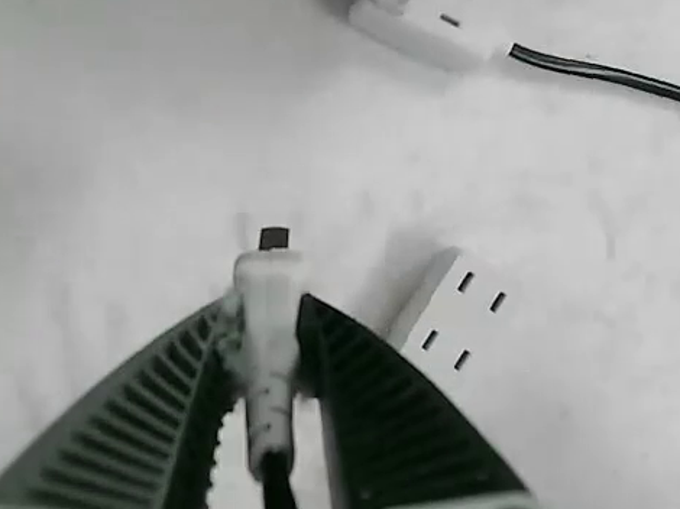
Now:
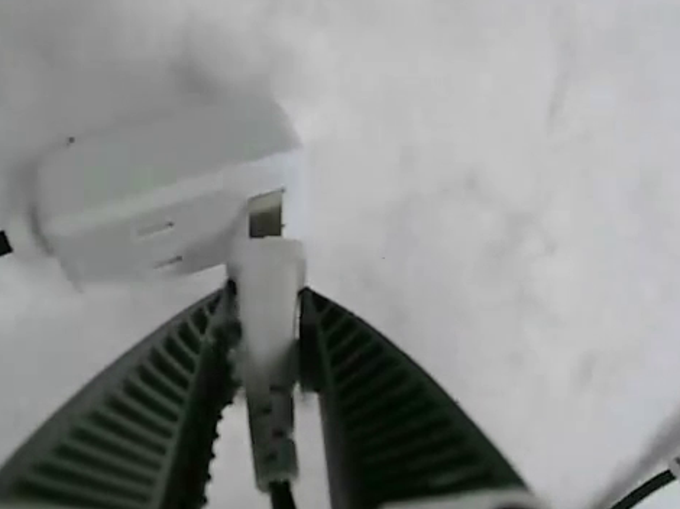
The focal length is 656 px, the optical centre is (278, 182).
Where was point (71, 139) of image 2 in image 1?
hidden
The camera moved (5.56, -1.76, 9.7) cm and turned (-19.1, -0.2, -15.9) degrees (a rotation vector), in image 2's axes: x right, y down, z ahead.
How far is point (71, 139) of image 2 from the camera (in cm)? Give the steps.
Match in image 1: hidden, so can't triangulate
Estimated depth ≈ 13.0 cm
